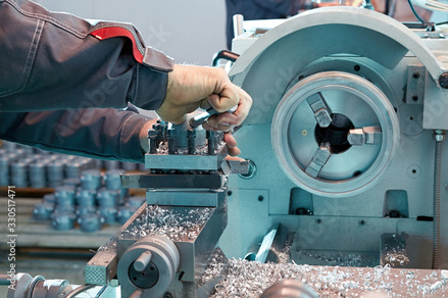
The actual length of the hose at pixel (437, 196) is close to 0.32 meters.
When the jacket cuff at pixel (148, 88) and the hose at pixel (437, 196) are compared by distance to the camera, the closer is the jacket cuff.
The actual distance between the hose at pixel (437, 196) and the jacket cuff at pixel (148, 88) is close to 0.73 meters.
